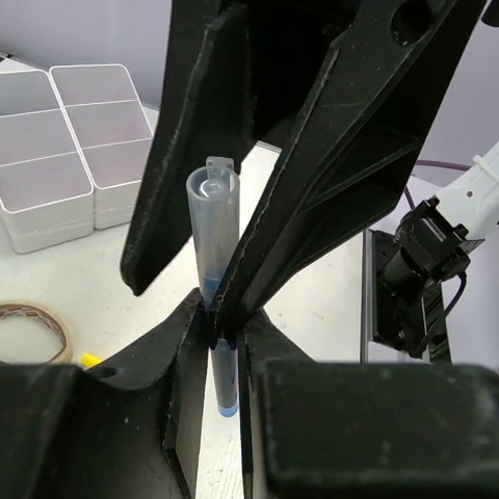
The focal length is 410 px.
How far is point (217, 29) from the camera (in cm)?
9.5
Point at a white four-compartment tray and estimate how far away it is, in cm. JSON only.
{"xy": [60, 139], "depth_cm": 46.8}
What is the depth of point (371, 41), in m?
0.084
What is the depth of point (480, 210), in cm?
43.2
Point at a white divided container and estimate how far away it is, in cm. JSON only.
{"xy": [23, 140], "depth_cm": 45.0}
